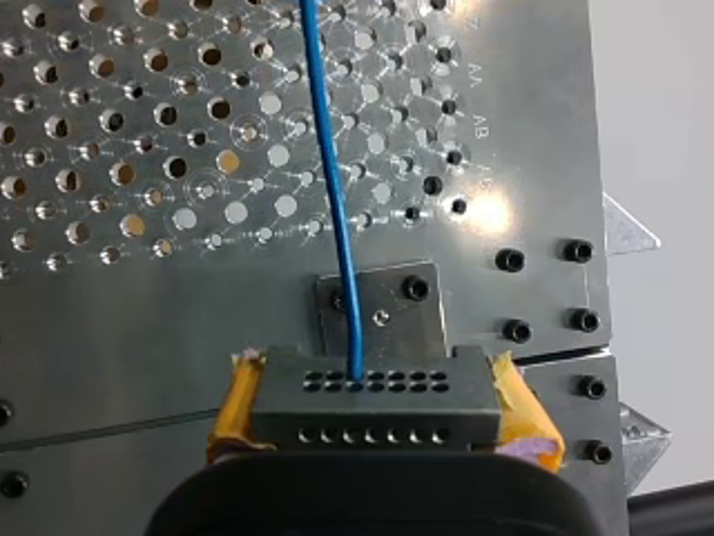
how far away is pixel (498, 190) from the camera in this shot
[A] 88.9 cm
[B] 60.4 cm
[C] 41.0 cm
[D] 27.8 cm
D
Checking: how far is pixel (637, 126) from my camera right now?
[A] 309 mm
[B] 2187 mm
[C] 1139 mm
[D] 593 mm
A
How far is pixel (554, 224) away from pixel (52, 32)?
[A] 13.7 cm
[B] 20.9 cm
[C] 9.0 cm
B
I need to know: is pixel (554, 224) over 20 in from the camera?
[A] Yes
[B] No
B
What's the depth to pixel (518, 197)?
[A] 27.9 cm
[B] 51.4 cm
A
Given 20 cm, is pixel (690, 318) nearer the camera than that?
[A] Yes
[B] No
B
